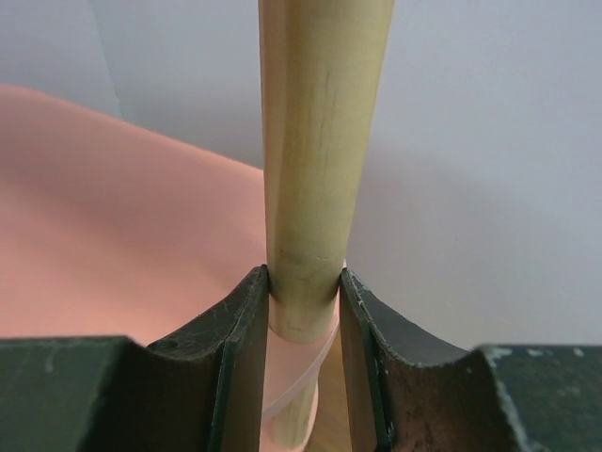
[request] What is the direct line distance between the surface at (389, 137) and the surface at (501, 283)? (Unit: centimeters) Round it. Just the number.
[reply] 15
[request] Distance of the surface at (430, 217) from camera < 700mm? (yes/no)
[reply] Yes.
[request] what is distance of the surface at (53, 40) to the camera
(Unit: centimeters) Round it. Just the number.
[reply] 47
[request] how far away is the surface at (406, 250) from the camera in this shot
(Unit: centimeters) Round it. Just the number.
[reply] 36
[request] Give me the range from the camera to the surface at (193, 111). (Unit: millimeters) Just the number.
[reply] 470
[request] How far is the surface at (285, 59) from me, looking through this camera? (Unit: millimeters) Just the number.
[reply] 78
